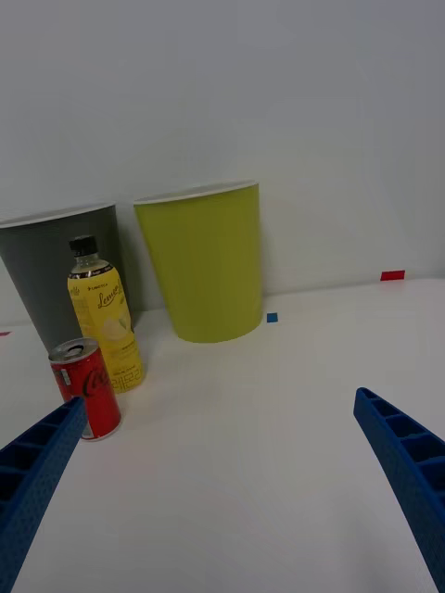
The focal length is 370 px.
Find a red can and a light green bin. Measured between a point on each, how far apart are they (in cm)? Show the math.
Red can: at (82, 367), depth ≈ 36.8 cm
Light green bin: at (206, 260), depth ≈ 51.9 cm
Offset in the image plane ≈ 17.1 cm
Depth offset = 51.9 - 36.8 = 15.1 cm
Total distance = √(offset in the image plane² + depth offset²) = √(17.1² + 15.1²) = 22.8 cm
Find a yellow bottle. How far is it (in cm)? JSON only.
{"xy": [97, 297], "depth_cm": 43.3}
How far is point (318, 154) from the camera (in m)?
0.620
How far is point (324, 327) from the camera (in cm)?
57.0
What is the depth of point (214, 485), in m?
0.325
